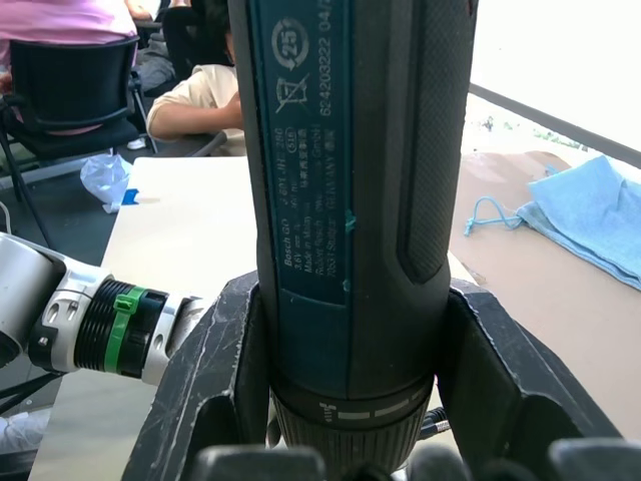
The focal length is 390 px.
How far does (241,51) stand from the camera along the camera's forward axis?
0.189 ft

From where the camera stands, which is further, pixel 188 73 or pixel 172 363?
pixel 188 73

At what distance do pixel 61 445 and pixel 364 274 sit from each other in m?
0.288

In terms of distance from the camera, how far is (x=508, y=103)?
0.953m

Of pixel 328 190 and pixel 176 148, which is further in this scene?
pixel 176 148

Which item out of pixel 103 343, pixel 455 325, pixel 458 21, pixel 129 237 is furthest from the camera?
pixel 129 237

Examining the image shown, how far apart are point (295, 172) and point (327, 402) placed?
0.044 meters

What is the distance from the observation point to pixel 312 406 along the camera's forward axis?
7.6 centimetres

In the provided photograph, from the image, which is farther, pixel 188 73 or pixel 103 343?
pixel 188 73

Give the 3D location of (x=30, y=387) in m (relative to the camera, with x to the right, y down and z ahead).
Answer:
(-0.190, 0.098, 0.252)

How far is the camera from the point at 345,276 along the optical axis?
2.44 inches

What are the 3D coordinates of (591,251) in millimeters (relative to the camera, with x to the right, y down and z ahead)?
(318, 18, 469)

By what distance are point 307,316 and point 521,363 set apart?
1.35 inches

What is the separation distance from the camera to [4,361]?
0.213m

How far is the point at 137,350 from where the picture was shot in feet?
0.725

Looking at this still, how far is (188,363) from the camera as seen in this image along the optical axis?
6.2 cm

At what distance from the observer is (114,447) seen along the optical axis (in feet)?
0.829

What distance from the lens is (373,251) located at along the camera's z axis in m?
0.060

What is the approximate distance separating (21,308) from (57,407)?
101 mm

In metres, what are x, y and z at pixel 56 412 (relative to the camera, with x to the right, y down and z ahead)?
(-0.184, 0.121, 0.268)

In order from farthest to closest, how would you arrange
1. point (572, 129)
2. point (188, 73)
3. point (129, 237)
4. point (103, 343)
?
point (188, 73) → point (572, 129) → point (129, 237) → point (103, 343)

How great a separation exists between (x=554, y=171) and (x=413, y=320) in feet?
2.395
